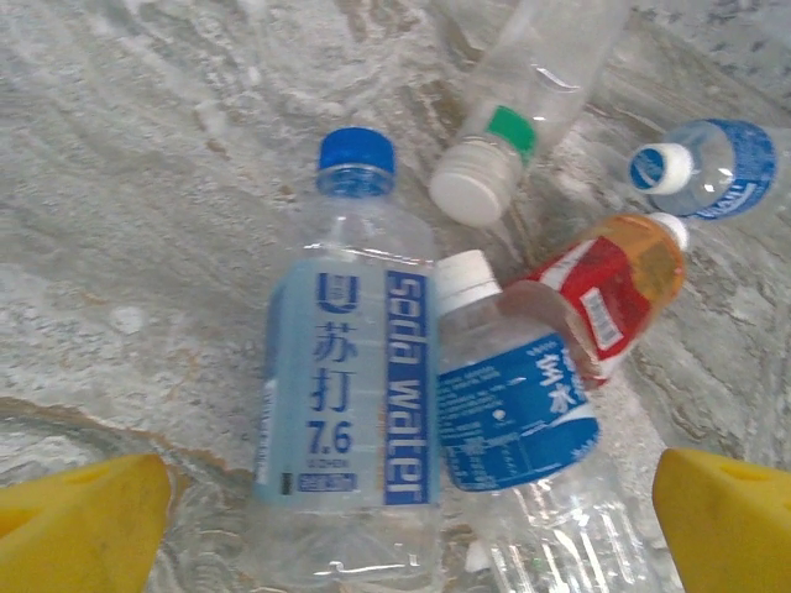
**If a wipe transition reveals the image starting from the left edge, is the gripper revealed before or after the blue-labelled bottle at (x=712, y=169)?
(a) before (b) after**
a

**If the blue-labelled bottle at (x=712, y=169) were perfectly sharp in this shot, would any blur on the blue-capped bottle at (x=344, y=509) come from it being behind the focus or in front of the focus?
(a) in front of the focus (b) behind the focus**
a

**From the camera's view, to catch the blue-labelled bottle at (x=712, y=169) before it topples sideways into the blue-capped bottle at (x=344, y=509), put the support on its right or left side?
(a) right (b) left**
b

